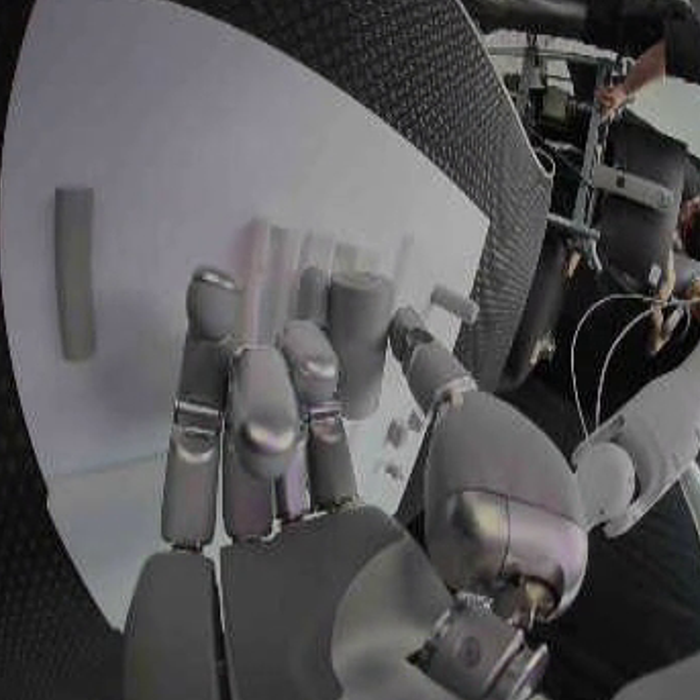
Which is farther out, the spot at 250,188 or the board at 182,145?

the spot at 250,188

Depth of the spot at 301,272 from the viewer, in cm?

13.6 cm

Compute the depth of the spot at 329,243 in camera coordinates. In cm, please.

13.6 cm

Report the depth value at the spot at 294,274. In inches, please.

5.3 in

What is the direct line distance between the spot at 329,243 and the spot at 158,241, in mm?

81 mm

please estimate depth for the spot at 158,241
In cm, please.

9.2 cm

